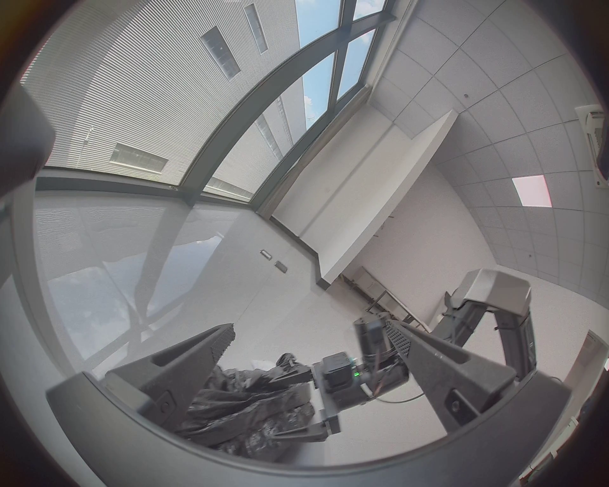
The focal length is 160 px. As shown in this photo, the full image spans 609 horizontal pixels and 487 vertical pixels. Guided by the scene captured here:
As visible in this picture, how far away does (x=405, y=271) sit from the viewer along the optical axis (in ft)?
9.167

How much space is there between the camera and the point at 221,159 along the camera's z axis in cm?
102.2

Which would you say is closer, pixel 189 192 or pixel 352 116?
pixel 189 192

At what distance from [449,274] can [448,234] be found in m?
0.869

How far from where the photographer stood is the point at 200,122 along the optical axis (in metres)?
0.780

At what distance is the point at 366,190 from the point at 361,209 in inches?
21.78

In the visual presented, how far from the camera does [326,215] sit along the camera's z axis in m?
2.768

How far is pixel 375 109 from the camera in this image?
2.388m

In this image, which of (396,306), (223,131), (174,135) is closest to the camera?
(174,135)

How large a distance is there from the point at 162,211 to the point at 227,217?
723 mm

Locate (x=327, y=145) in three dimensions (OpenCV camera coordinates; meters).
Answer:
(0.415, -1.717, 2.565)

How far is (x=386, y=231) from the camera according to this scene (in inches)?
107.18

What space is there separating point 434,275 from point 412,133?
2.771 meters

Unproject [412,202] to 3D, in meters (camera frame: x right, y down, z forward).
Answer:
(1.986, -0.767, 2.631)

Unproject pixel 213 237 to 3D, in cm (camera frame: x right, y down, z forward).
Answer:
(-58.1, -4.4, 97.4)

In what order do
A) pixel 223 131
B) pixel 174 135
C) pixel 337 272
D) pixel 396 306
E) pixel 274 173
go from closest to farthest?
pixel 174 135, pixel 223 131, pixel 337 272, pixel 274 173, pixel 396 306

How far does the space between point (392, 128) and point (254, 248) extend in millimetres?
3196

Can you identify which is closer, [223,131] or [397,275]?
[223,131]

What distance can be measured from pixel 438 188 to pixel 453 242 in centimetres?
115.6

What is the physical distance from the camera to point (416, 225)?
2.679 meters

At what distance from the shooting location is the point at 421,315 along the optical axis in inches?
113.78

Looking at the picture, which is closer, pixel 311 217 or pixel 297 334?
pixel 297 334

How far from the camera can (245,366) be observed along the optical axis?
1.450ft
